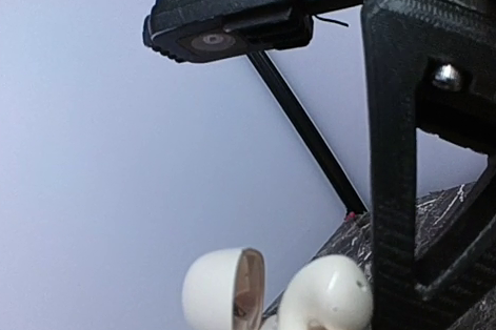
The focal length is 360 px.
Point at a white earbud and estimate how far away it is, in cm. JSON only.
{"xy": [329, 296], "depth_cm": 6.2}
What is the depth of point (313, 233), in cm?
79.4
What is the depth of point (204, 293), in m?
0.064
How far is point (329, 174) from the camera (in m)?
0.862
